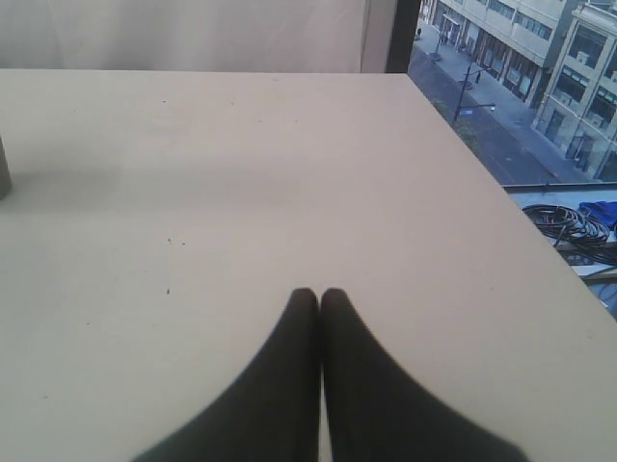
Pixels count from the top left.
- Give me the range from the camera to the spot at pixel column 210, row 421. Roughly is fine. Spell it out.
- seven centimetres
- Please tell me the depth of the spot at pixel column 268, row 368 as seen from the camera. Roughly is fine. Spell it out.
- eight centimetres
- The spot at pixel column 340, row 203 is how far from the camera? Roughly is fine. Spell it out.
- forty-five centimetres
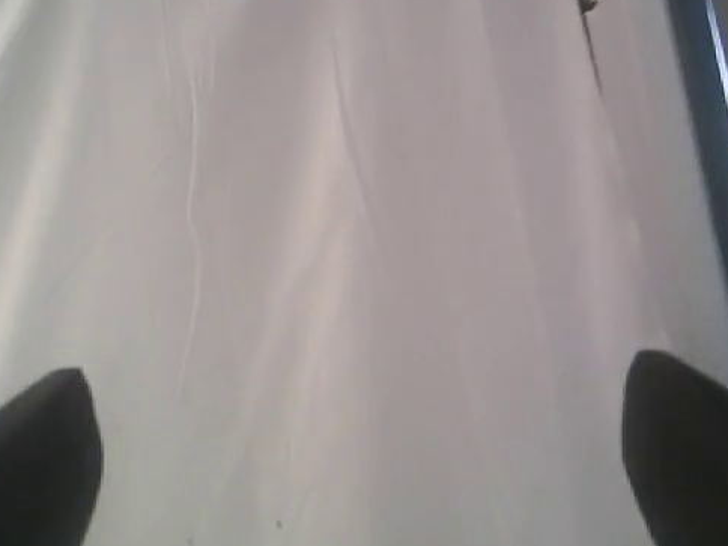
- Give me the range from the camera to the spot at pixel column 36, row 241. Roughly is fine. Spell it out.
- forty-two centimetres
- Please tell me the depth of the spot at pixel column 54, row 128 as seen from the camera. Roughly is fine. Spell it out.
- forty-three centimetres
- The spot at pixel column 26, row 160 is how far from the camera? Roughly is fine. Spell it out.
- forty-three centimetres
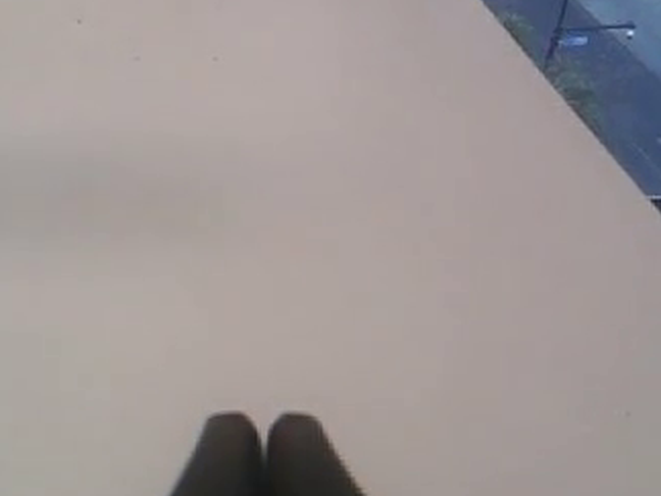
- Give me the range from the camera to the spot at pixel column 139, row 168. Roughly is fine. Spell it out.
- forty-eight centimetres
- Please tell me the depth of the spot at pixel column 578, row 147 as seen from the camera. Roughly is fine. Spell it out.
- fifty-six centimetres
- The spot at pixel column 617, row 356 is how far from the camera? Roughly is fine. Spell it out.
- forty-one centimetres
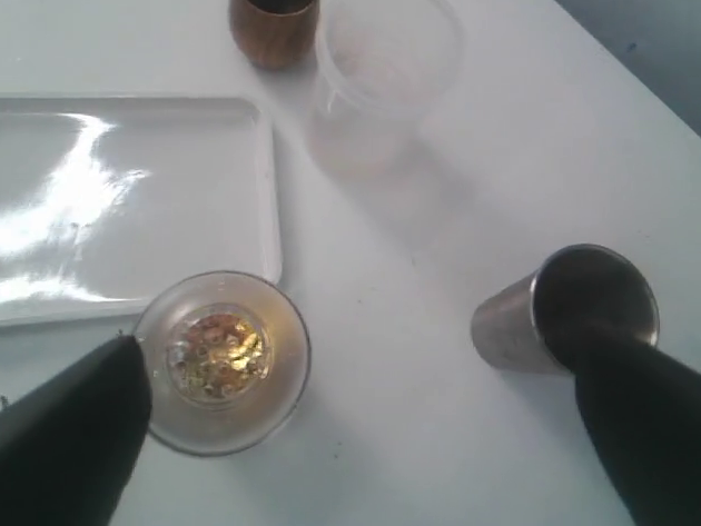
- Give me the range from the camera to the spot at pixel column 516, row 316. Roughly is fine. Spell it out.
- thirty-six centimetres
- Please tell me the depth of the spot at pixel column 338, row 385 as seen from the camera. Roughly is fine. Spell it out.
- forty-two centimetres
- The spot at pixel column 101, row 381 is how far from the camera? Roughly is fine. Spell it out.
- ten centimetres
